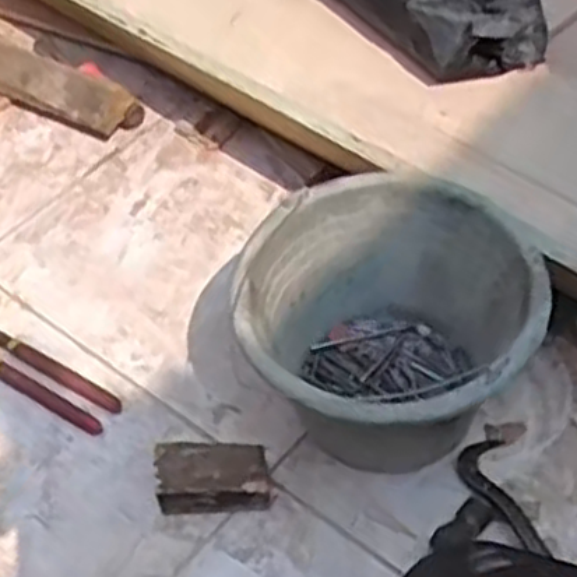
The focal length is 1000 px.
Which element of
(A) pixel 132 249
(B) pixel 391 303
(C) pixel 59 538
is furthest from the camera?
(A) pixel 132 249

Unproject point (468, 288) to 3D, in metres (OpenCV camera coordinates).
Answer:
(0.159, 0.000, 0.871)

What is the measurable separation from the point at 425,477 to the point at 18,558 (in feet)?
1.111

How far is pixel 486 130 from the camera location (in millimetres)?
1007

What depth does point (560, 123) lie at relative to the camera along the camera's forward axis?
984 millimetres

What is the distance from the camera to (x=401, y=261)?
90.2 centimetres

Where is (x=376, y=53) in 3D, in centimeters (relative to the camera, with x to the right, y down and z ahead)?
(9.4, -24.9, 105.3)

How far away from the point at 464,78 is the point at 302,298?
0.304 metres

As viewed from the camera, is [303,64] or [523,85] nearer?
[523,85]

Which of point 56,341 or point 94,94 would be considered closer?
point 56,341

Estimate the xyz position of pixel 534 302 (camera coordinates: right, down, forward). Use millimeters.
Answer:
(198, 11, 793)

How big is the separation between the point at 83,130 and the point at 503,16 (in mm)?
479

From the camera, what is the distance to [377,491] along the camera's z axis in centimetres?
84.5

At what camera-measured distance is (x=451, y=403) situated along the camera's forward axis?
710mm

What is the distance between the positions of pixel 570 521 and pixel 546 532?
2.5 cm

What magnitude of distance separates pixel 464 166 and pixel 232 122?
276 mm

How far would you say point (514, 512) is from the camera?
80.1 centimetres

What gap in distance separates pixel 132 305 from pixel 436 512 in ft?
1.164

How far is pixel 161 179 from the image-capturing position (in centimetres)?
109.4

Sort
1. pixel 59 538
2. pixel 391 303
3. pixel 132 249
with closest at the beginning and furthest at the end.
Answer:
pixel 59 538
pixel 391 303
pixel 132 249

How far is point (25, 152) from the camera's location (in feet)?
3.730

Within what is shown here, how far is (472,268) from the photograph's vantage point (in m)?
0.856

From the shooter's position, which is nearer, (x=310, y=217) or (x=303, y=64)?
(x=310, y=217)
